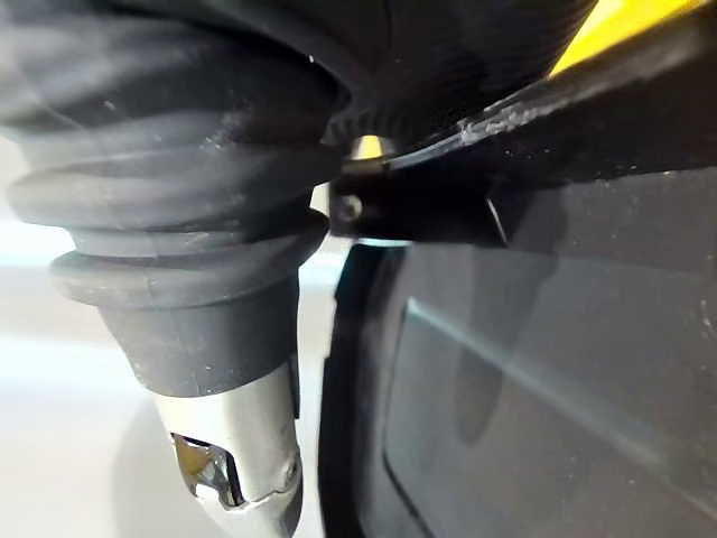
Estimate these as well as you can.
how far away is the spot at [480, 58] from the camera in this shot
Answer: roughly 78 mm
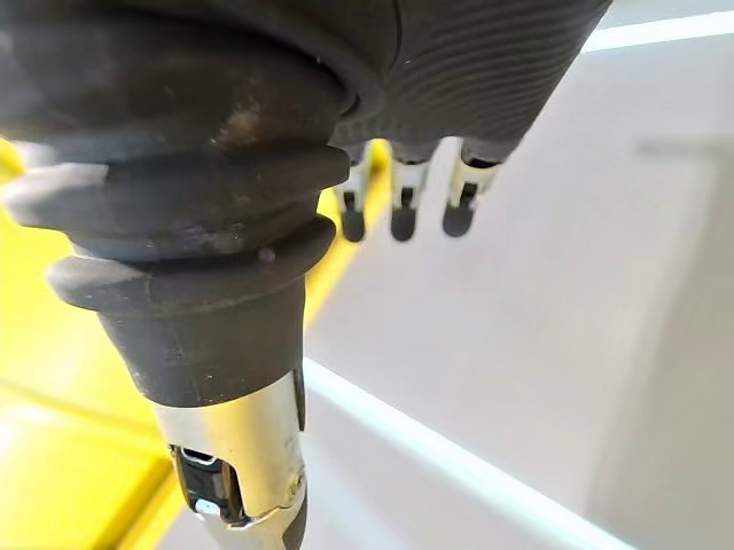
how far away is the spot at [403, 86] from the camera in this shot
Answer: roughly 78 mm
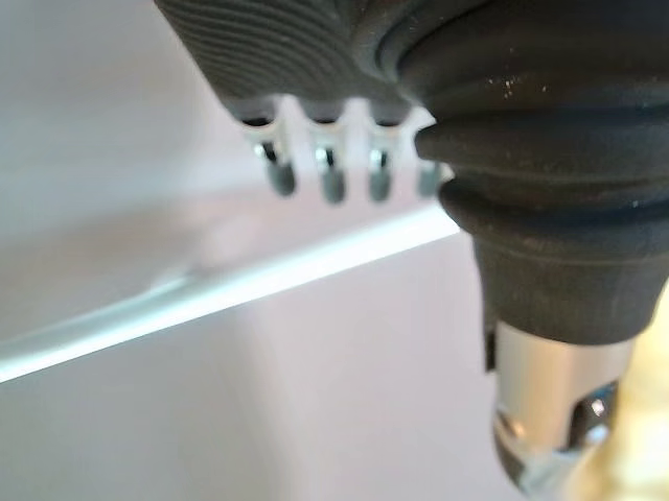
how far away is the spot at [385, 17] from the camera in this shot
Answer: roughly 64 mm
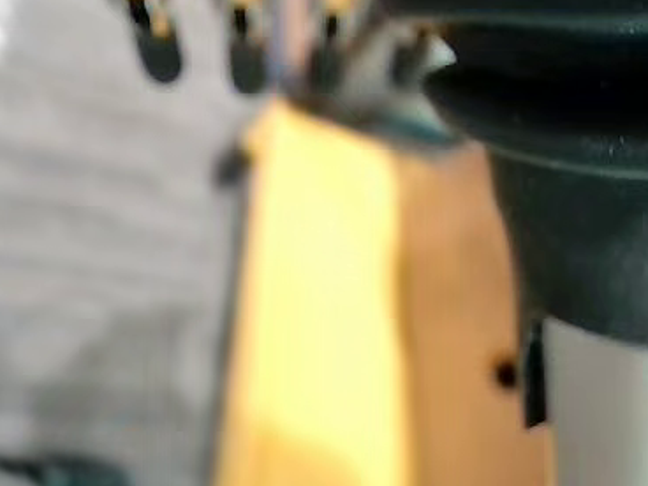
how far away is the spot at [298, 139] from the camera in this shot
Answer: roughly 556 mm
